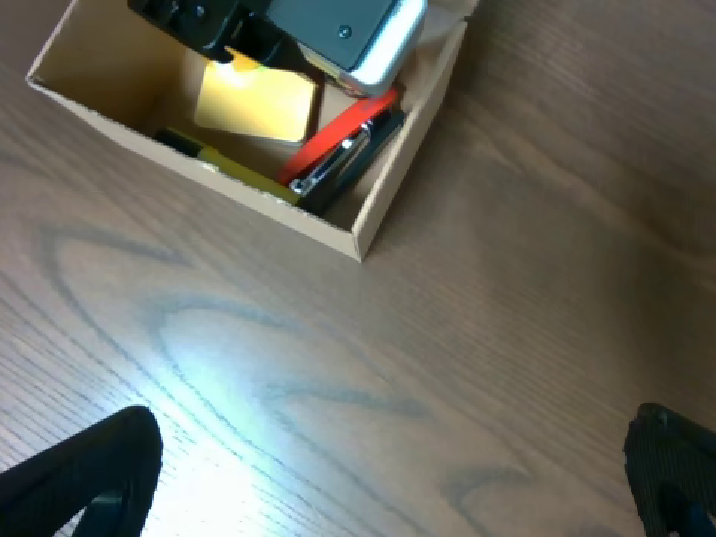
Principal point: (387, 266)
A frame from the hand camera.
Starting at the gripper's fingertips, how far do you go along each camera axis (x right, y down, z forward) to get to the yellow notepad? Answer in metres as x, y, z. -> (-0.093, -0.148, 0.241)
